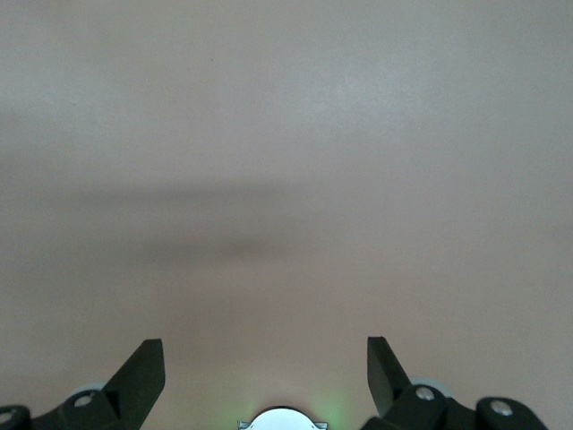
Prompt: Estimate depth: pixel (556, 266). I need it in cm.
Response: 62.8

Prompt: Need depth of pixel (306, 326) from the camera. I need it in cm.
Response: 67.3

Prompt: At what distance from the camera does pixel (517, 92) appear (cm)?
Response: 55.8

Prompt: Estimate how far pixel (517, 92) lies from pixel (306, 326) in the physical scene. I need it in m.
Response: 0.548

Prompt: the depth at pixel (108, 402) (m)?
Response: 0.112

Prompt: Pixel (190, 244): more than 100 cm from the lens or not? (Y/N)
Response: N.

